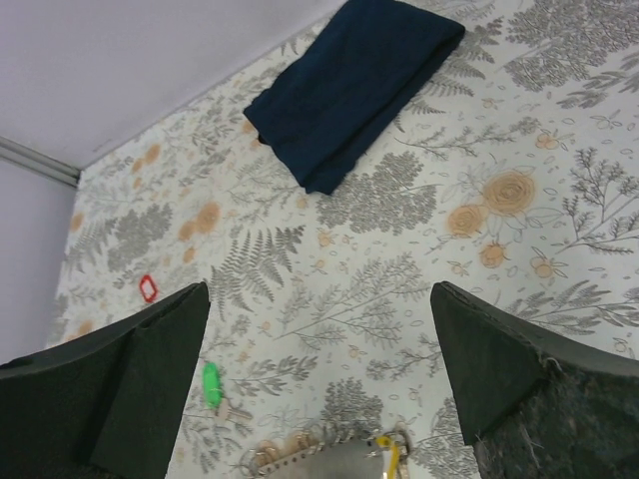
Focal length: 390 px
### I need to know whether the dark blue cloth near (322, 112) is less than 60 centimeters from the hand's fingertips. (Y/N)
Y

